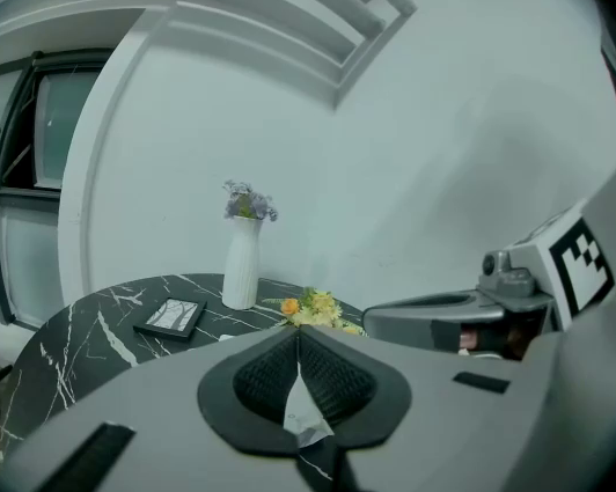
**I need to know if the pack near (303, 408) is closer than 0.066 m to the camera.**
No

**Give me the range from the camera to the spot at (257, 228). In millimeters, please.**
432

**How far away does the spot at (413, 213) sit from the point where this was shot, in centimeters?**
46.4

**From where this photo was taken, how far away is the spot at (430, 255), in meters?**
0.415

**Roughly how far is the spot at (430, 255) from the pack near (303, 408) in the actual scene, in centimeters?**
44.8

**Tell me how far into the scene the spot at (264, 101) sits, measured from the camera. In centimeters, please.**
61.0

